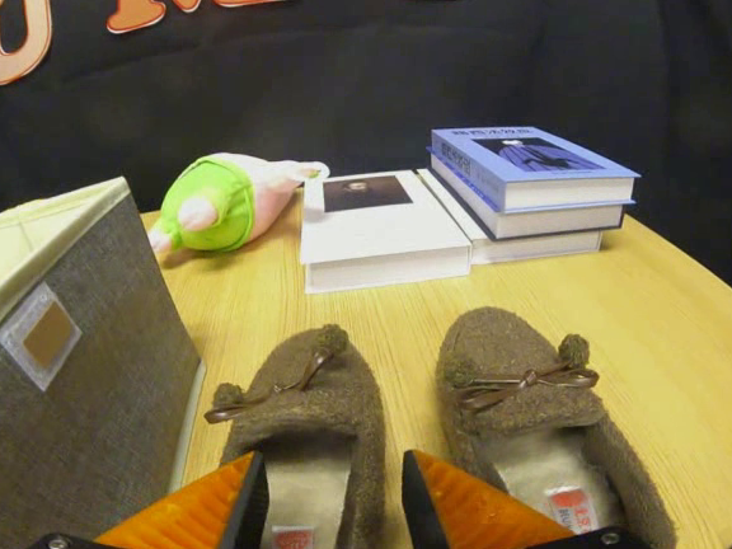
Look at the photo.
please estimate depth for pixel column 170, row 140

64.3 centimetres

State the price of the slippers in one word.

Unknown

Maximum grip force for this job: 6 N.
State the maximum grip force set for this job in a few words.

6 N

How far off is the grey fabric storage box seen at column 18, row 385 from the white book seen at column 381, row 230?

35.7 centimetres

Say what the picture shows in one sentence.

The picture shows a wooden table holding slippers, books, a plush toy and a grey fabric box, seen from a camera above an orange and black gripper.

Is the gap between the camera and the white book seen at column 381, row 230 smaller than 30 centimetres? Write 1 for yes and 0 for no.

0

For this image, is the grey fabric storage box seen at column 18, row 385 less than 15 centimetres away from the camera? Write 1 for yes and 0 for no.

1

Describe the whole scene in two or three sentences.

A pair of brown slippers with pom-poms and bows sits on a light wooden table, with a grey fabric box to the left. Behind them are a pink and green plush toy and several thick books, some of them stacked, in front of a black cloth backdrop. Two orange and black gripper fingers reach in from the bottom edge.

